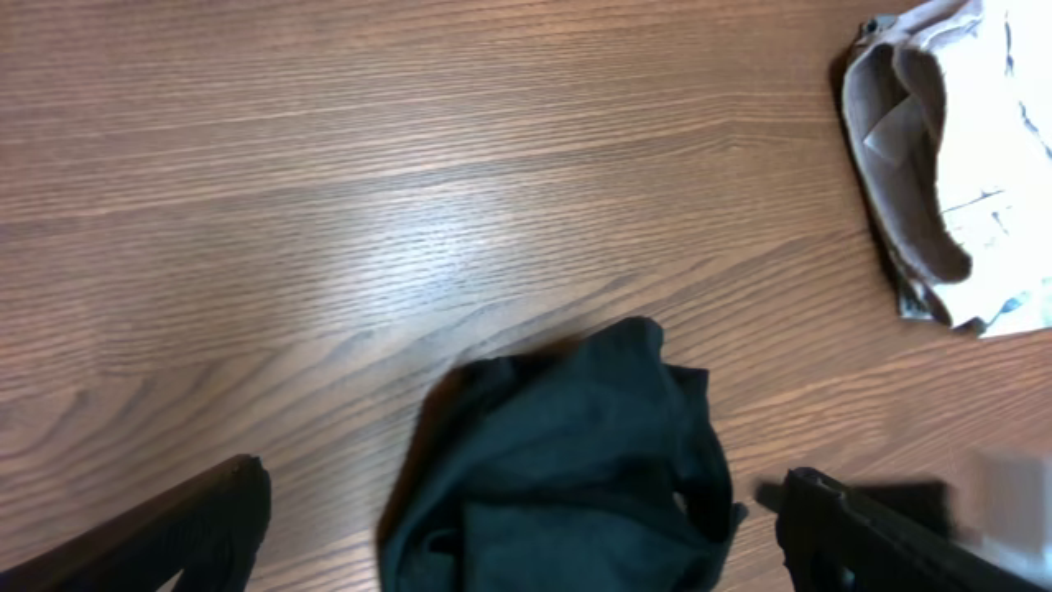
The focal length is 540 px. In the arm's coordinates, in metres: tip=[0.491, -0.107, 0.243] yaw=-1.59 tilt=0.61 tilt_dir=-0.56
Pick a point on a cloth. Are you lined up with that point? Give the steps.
Cloth: at (576, 436)
Spot straight below the gripper: (387, 374)
Offset right in the image ≈ 0.105 m
Offset up in the image ≈ -0.035 m
Image right, in the arm's axes = (cos(yaw), sin(yaw)) = (cos(-1.59), sin(-1.59)) = (-0.019, -1.000)
Image up, in the arm's axes = (-sin(yaw), cos(yaw)) = (1.000, -0.019)
Move = offset right × image right + offset up × image up = 0.105 × (-0.019, -1.000) + (-0.035) × (1.000, -0.019) = (-0.037, -0.104) m
Target = tip + move = (0.491, -0.107) + (-0.037, -0.104) = (0.454, -0.211) m
Distance to move = √((-0.037)² + (-0.104)²) = 0.110 m
Lined up (within 0.02 m)? 0.110 ≥ 0.02, so no
